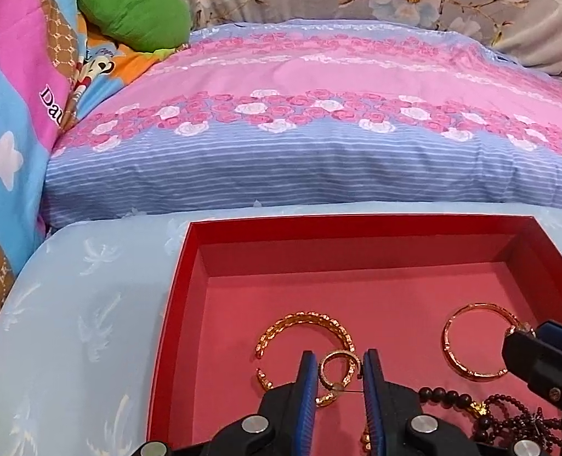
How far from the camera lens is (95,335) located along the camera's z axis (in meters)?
0.203

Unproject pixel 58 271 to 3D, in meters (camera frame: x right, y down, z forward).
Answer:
(-0.202, 0.030, 0.254)

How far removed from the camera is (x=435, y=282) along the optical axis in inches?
8.45

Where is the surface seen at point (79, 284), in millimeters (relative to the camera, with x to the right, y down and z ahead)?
(-168, 40, 240)

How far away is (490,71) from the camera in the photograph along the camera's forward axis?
25.42 inches

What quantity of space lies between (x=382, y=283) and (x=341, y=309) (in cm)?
3.5

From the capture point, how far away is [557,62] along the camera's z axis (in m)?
0.736

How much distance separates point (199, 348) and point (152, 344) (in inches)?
1.36

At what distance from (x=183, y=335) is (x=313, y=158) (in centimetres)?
20.8

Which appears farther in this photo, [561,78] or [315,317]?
[561,78]

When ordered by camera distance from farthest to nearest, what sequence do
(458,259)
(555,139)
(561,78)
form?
(561,78), (555,139), (458,259)

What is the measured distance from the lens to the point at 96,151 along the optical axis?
1.096 ft

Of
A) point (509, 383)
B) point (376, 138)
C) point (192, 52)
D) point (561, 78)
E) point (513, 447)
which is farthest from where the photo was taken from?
point (561, 78)

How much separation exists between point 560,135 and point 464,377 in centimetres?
45.5

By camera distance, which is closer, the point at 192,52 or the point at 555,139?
the point at 555,139

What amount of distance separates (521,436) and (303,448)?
0.136 meters

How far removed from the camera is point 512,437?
0.385ft

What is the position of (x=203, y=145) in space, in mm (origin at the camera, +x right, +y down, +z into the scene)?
(-77, -81, 319)

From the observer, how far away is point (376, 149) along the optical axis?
0.310 metres

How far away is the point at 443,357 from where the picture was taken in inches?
6.78

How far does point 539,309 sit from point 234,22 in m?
1.066

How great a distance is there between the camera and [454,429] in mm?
62

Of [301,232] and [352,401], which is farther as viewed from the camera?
[301,232]
